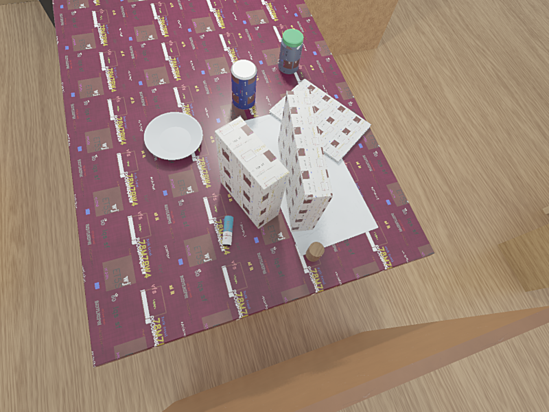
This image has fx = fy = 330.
Between the battery near 228,231 and the surface at 248,104, the object deeper in the scene is the surface at 248,104.
Between the cylinder near 315,251 and the battery near 228,231, the distance is 0.206 m.
The 3D distance between the plate near 173,135 and the box near 250,172 comes to 0.368 m.
Measured point to point, the surface at 248,104 and the surface at 357,193 are 0.386 m apart.
